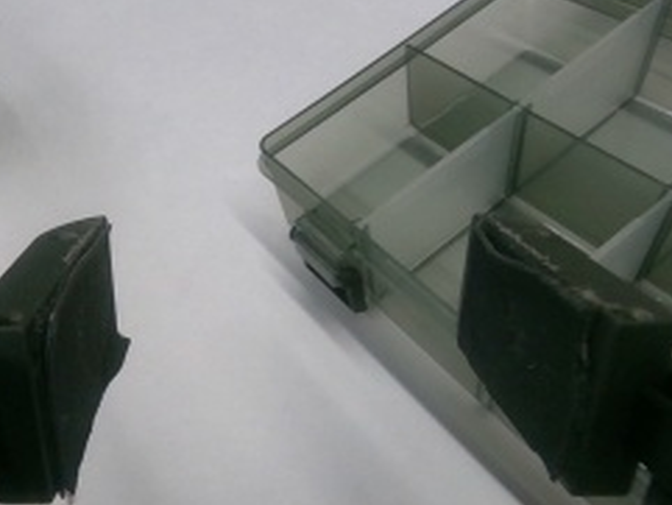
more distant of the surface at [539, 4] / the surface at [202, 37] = the surface at [202, 37]
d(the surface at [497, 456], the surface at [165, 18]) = 0.27 m
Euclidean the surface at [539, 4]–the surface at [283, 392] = 0.17 m
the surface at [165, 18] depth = 0.32 m
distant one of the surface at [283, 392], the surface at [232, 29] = the surface at [232, 29]
